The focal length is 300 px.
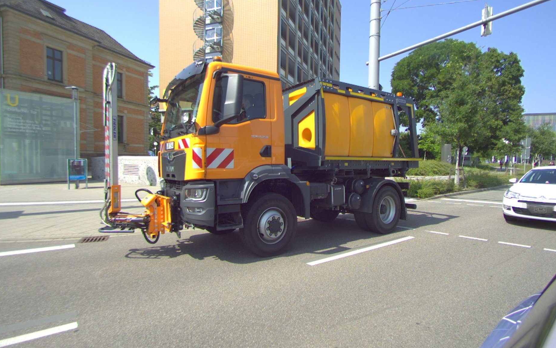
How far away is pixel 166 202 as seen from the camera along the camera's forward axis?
4.82m

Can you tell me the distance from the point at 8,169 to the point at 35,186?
2032 mm

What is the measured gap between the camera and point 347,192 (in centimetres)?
638

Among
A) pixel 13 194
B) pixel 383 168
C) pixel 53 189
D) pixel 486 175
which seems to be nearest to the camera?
pixel 383 168

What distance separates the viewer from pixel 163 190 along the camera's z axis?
5.39 meters

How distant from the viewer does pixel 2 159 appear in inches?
522

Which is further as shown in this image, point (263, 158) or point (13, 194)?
point (13, 194)

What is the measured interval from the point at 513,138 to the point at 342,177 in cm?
2485

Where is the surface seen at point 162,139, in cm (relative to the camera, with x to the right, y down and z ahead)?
(-232, -66, 592)

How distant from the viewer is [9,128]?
44.0ft

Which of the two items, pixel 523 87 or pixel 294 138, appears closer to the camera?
pixel 294 138

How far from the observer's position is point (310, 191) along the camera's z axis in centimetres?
526

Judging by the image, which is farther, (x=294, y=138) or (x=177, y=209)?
(x=294, y=138)

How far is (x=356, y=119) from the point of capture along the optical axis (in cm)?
610

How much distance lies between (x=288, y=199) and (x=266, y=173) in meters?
1.59

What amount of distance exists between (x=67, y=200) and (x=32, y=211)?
1630 mm

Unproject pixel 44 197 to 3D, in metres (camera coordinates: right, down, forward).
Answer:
(-7.92, 0.78, 10.00)

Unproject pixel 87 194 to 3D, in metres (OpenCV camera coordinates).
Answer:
(-7.10, 0.72, 10.98)

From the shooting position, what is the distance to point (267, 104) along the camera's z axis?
4800mm

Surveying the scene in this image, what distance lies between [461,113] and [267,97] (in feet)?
49.6

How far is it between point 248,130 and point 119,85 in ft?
7.13

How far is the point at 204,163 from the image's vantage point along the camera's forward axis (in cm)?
423

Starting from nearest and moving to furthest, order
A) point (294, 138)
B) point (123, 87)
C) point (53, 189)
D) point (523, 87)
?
1. point (123, 87)
2. point (294, 138)
3. point (53, 189)
4. point (523, 87)
